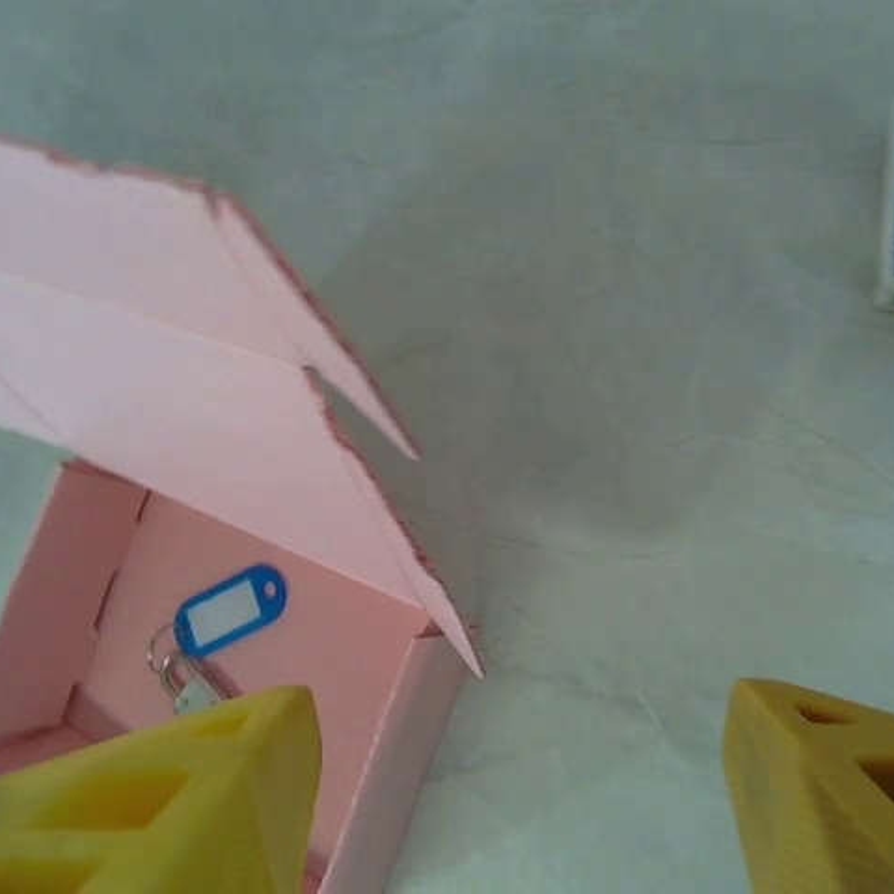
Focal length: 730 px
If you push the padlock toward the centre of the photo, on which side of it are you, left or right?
left
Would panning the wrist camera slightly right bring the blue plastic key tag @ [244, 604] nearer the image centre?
no
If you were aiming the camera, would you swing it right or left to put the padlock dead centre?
left
